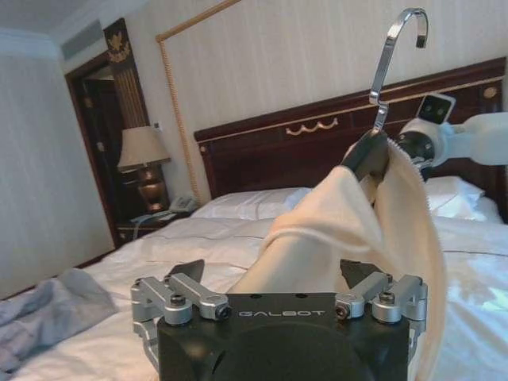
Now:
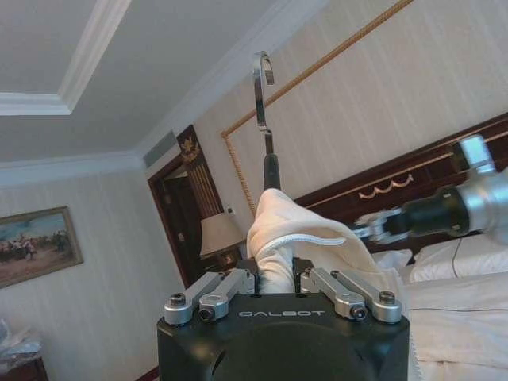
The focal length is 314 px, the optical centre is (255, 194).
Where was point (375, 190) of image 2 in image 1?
[302, 128]
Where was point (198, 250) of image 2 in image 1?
[116, 161]
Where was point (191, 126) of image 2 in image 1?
[122, 20]
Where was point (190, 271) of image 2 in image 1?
[107, 182]
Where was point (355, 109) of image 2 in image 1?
[300, 39]
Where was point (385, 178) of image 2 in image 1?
[312, 118]
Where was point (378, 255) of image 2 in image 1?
[292, 189]
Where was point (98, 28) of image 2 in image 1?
out of view
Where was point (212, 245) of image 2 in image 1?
[132, 158]
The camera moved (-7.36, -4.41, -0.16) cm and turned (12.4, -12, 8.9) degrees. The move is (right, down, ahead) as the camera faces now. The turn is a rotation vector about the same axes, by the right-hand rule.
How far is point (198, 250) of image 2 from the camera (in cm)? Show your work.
Match in image 1: (116, 161)
Lens distortion: small
Corrected for the turn = (116, 161) rotated by (-12.4, 12, -8.9) degrees = (190, 245)
Shift in x = 190 - 198 = -8 px, too small to triangulate
Estimated depth ≈ 384.6 cm
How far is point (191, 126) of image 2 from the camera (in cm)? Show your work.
Match in image 1: (122, 20)
Lens distortion: small
Corrected for the turn = (122, 20) rotated by (-12.4, 12, -8.9) degrees = (185, 123)
Shift in x = 185 - 191 = -6 px, too small to triangulate
Estimated depth ≈ 308.6 cm
